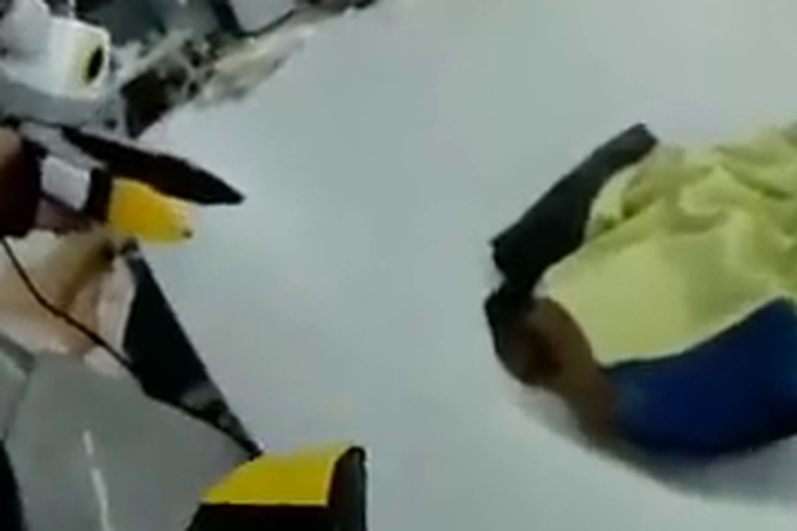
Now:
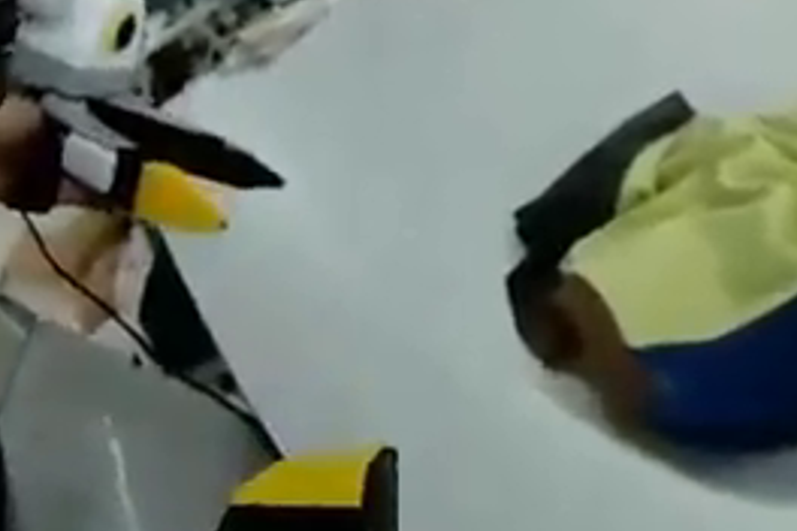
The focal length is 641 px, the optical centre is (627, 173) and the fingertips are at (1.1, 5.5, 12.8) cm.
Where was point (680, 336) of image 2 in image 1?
[646, 352]
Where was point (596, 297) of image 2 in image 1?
[568, 318]
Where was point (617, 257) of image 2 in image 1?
[587, 281]
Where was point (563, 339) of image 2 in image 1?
[539, 358]
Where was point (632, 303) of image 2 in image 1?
[601, 323]
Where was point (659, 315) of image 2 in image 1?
[626, 333]
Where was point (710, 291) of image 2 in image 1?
[674, 310]
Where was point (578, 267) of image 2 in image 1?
[550, 291]
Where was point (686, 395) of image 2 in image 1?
[653, 406]
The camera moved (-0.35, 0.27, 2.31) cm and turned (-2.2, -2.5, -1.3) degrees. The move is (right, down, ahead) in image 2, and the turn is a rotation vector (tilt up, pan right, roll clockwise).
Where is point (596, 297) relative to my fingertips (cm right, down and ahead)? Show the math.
Match in image 1: (568, 318)
Lens distortion: small
Corrected for the turn = (568, 318) rotated by (2.2, 2.5, 1.3) degrees = (594, 291)
Shift in y = 291 - 297 = -6 px, too small to triangulate
Depth ≈ 29.5 cm
Right of the camera = (x - centre x) × depth / focal length = (596 - 627) × 29.5 / 641 = -1.4 cm
Down from the camera = (y - centre y) × depth / focal length = (297 - 173) × 29.5 / 641 = 5.7 cm
From the fingertips = (right, down, depth) - fingertips = (-1.4, 5.7, 29.5) - (1.1, 5.5, 12.8) = (-2.5, 0.2, 16.7) cm
Between the fingers? no
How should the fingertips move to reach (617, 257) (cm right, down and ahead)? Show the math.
Match in image 1: (587, 281)
Lens distortion: small
Corrected for the turn = (587, 281) rotated by (2.2, 2.5, 1.3) degrees = (613, 255)
Shift in x = 613 - 617 = -4 px, too small to triangulate
Depth ≈ 31.3 cm
Right of the camera = (x - centre x) × depth / focal length = (617 - 627) × 31.3 / 641 = -0.5 cm
Down from the camera = (y - centre y) × depth / focal length = (257 - 173) × 31.3 / 641 = 4.1 cm
From the fingertips = (right, down, depth) - fingertips = (-0.5, 4.1, 31.3) - (1.1, 5.5, 12.8) = (-1.6, -1.4, 18.5) cm
Between the fingers? no
